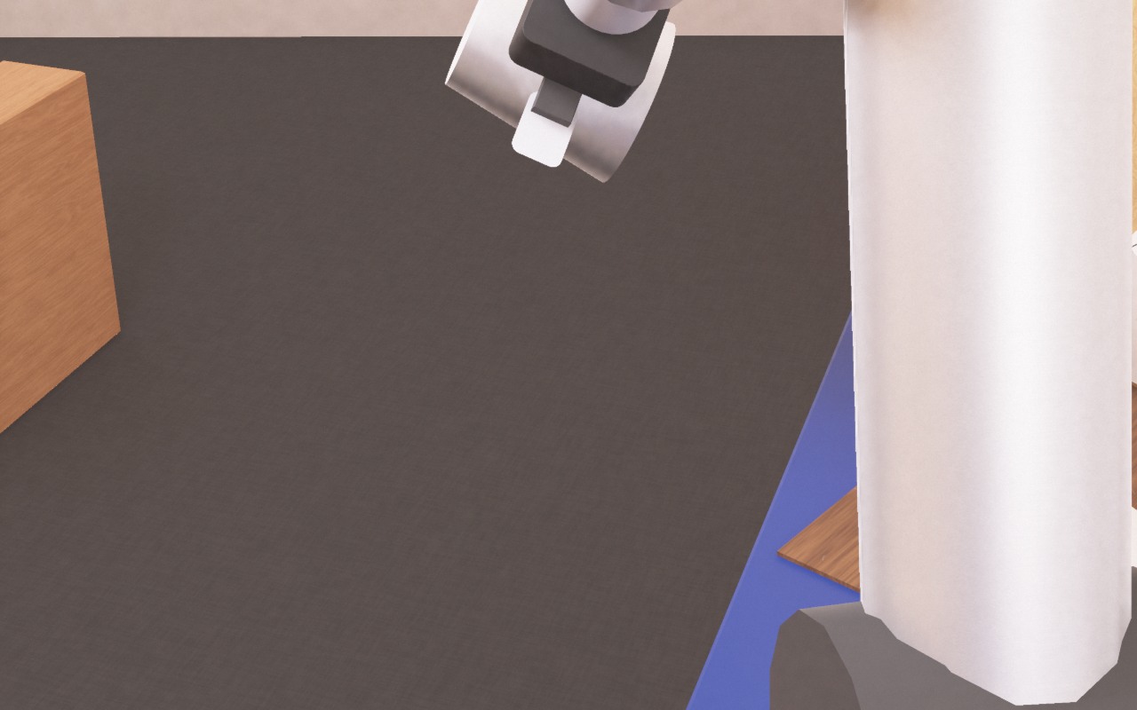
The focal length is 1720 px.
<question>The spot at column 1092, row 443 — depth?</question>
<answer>369 millimeters</answer>
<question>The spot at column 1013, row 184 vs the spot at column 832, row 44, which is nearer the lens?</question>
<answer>the spot at column 1013, row 184</answer>
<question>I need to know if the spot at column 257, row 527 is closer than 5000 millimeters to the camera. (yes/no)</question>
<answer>yes</answer>
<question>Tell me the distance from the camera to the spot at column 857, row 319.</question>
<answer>385 millimeters</answer>
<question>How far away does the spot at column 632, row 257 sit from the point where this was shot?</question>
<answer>3104 millimeters</answer>
